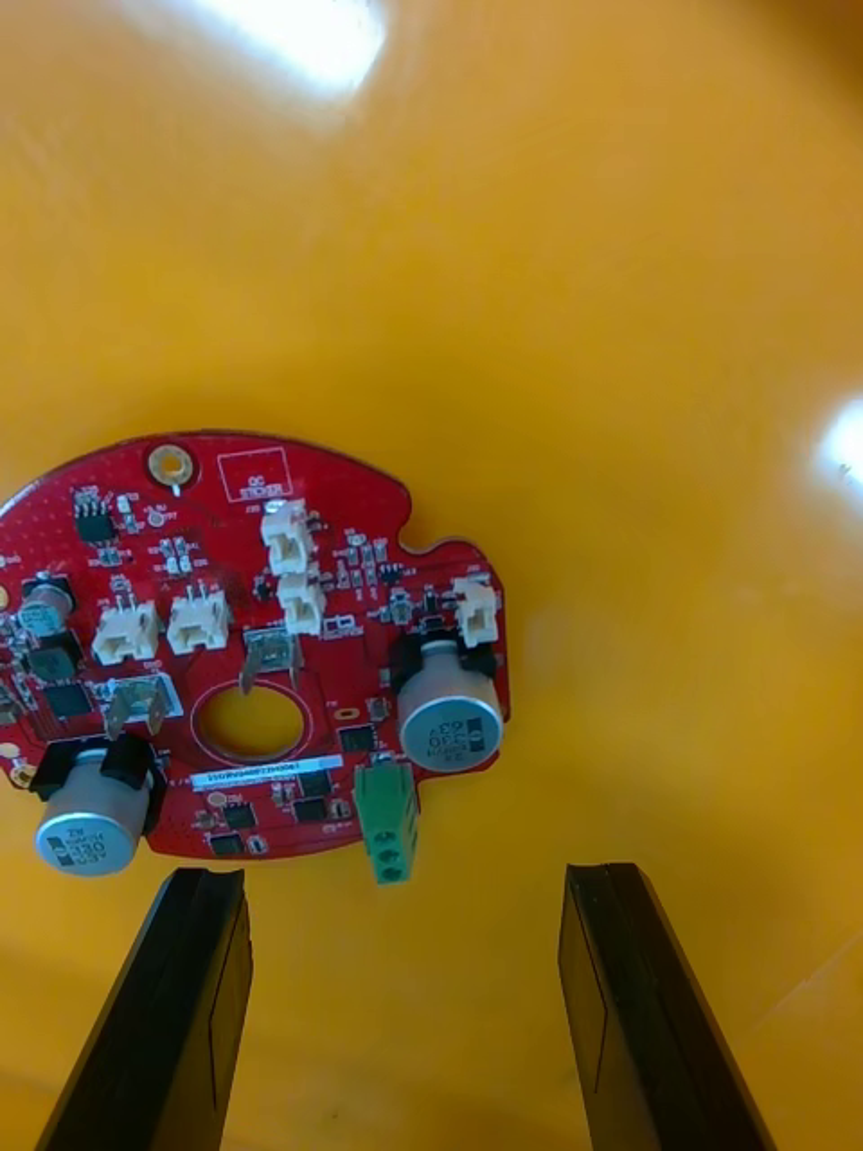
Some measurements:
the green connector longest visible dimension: 21 millimeters.
